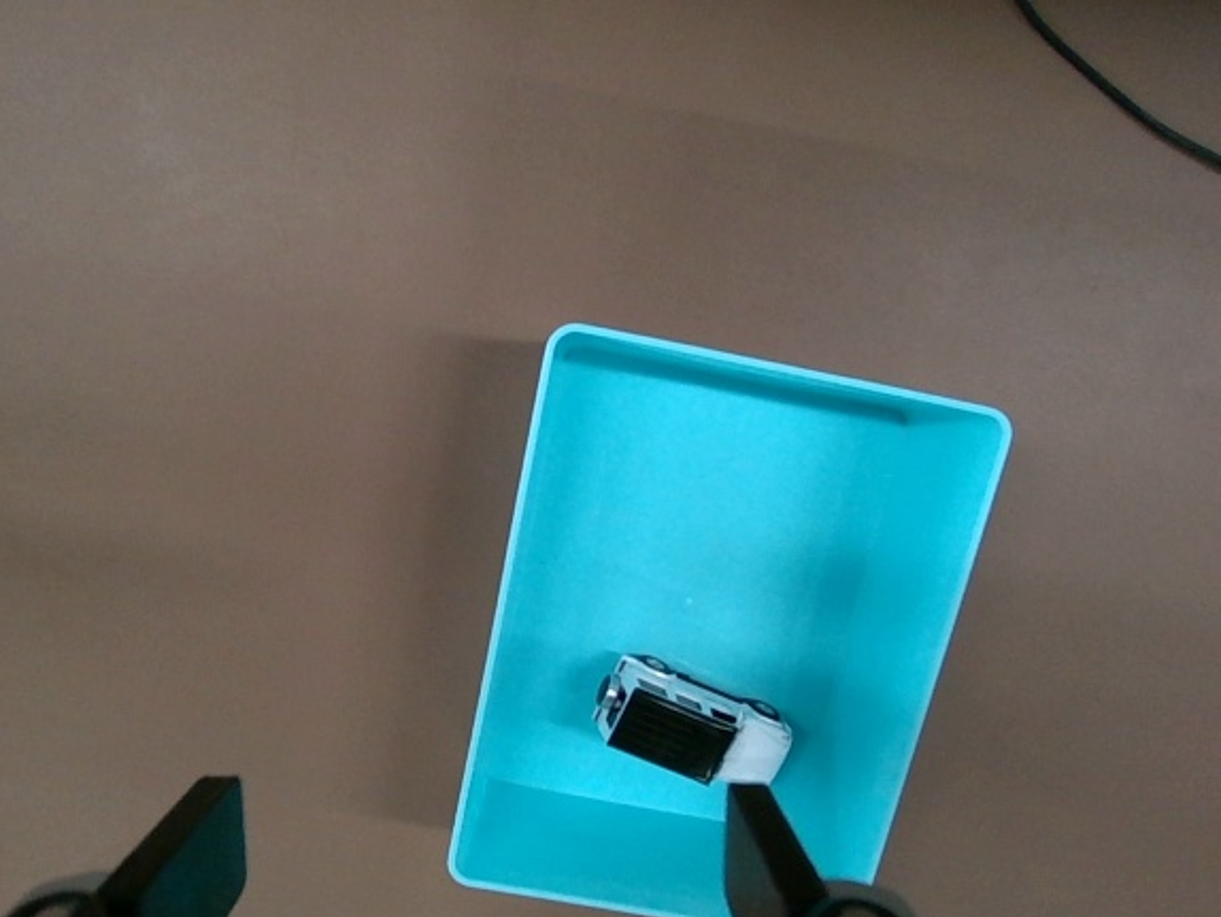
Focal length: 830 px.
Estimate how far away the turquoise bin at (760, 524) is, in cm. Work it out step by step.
Physical size ~ 25.4 cm
Edge pixels: (497, 599), (931, 685)
Apparent size = sqrt((931 - 497)**2 + (685 - 599)**2) = 442 px
Distance from the camera = focal length * physical size / apparent size = 830 * 25.4 / 442 = 47.7 cm
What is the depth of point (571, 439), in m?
0.51
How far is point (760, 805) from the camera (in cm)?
13.5
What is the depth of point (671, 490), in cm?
51.6
